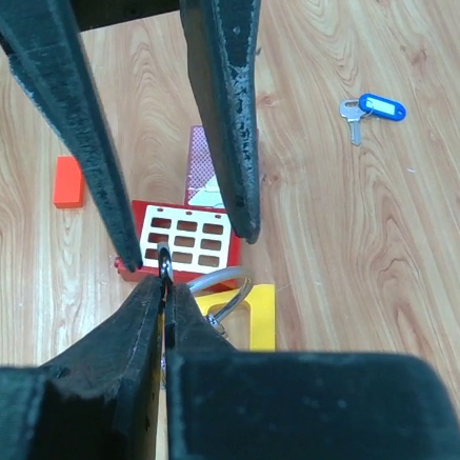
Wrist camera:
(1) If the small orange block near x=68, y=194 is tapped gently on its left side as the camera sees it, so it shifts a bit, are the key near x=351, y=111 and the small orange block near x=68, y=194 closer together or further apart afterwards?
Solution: closer together
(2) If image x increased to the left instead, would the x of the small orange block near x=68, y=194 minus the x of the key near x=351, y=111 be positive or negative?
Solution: positive
